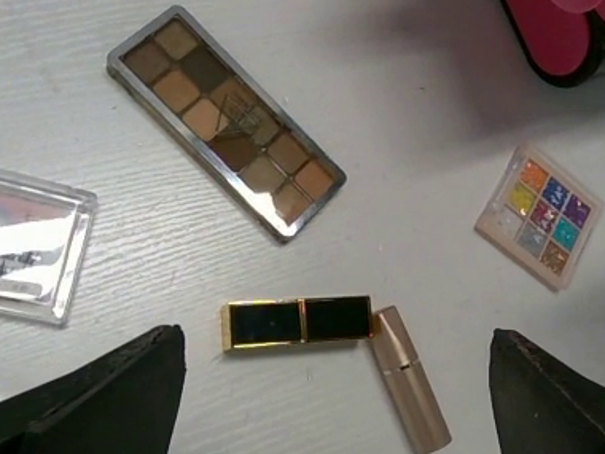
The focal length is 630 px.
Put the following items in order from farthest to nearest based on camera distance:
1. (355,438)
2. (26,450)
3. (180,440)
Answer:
(355,438), (180,440), (26,450)

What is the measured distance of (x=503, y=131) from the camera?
0.399m

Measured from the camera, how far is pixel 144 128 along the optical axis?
33.1 centimetres

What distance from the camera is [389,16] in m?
0.393

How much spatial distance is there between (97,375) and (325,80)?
0.285 metres

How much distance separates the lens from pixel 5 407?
97mm

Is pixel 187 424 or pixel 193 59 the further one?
pixel 193 59

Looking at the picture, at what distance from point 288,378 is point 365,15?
0.222m

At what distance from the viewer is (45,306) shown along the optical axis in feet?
0.974

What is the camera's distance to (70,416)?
9.3 centimetres

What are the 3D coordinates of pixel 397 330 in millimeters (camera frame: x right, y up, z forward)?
(50, -55, 326)

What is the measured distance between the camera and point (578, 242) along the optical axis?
0.391 m

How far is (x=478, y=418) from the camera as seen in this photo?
1.138 ft

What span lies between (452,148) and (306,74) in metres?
0.100

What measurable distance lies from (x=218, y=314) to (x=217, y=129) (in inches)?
3.82

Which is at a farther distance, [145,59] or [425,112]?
[425,112]

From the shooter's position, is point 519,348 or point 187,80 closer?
point 519,348

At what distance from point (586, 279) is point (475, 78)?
149mm

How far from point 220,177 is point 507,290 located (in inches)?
7.23

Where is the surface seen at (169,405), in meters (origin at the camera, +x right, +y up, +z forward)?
(-0.030, -0.040, 0.140)

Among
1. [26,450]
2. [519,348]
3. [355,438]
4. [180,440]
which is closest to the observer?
[26,450]

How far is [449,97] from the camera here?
0.393m

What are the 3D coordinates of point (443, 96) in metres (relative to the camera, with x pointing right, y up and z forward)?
(0.089, 0.081, 0.392)
